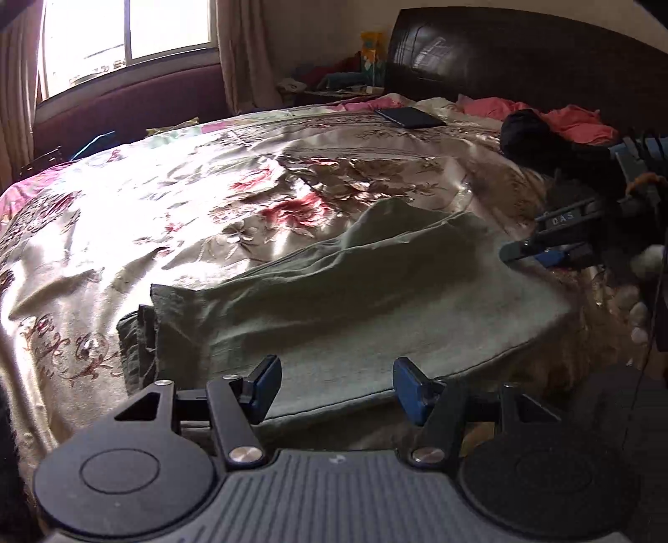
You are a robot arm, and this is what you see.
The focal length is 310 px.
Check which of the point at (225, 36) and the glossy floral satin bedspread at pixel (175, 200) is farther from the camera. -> Probably the point at (225, 36).
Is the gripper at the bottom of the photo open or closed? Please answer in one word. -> Open
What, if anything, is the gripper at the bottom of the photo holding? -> The gripper at the bottom of the photo is not holding anything between its fingers.
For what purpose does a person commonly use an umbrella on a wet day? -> A person commonly uses an umbrella to stay dry in the rain.
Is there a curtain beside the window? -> Yes, there is a curtain beside the window.
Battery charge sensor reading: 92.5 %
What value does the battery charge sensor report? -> The battery charge sensor reports 92.5 %.
